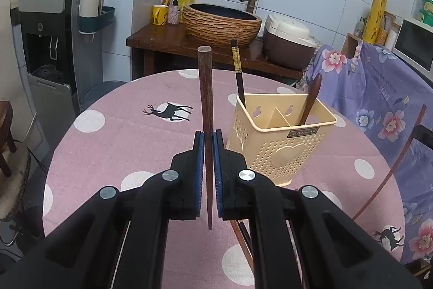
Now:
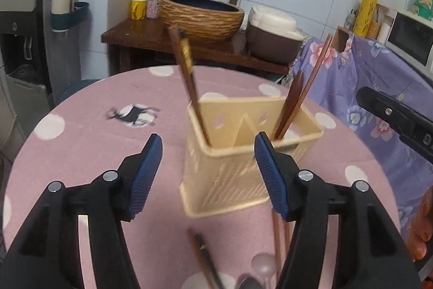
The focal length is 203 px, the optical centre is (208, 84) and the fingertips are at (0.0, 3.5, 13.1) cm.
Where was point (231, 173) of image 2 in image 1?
[270, 150]
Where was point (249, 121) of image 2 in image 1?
[279, 110]
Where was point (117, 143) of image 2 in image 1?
[158, 134]
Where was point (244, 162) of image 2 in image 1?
[280, 141]
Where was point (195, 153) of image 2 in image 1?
[241, 135]
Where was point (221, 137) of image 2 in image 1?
[259, 122]
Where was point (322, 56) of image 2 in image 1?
[333, 62]
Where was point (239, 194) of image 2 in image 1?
[271, 173]
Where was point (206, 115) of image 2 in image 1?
[248, 104]
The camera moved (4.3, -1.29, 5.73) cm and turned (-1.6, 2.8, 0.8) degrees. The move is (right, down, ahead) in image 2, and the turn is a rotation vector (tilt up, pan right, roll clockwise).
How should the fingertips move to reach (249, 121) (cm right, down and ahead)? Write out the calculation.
Match in image 1: (279, 110)
Lens distortion: too large to triangulate
Depth ≈ 23.4 cm
Right of the camera = (x - centre x) · depth / focal length = (249 - 208) · 23.4 / 203 = 4.7 cm
Down from the camera = (y - centre y) · depth / focal length = (121 - 84) · 23.4 / 203 = 4.3 cm
From the fingertips = (right, down, depth) - fingertips = (4.7, 4.3, 23.4) - (0.0, 3.5, 13.1) = (4.7, 0.8, 10.3) cm
Between the fingers? no
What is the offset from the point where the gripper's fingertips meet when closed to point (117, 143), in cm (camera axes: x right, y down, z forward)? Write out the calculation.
Match in image 1: (158, 134)
Lens distortion: too large to triangulate
Depth ≈ 31.7 cm
Right of the camera ≈ -15.8 cm
Down from the camera ≈ 10.1 cm
From the fingertips = (right, down, depth) - fingertips = (-15.8, 10.1, 31.7) - (0.0, 3.5, 13.1) = (-15.8, 6.6, 18.6) cm
Between the fingers? no
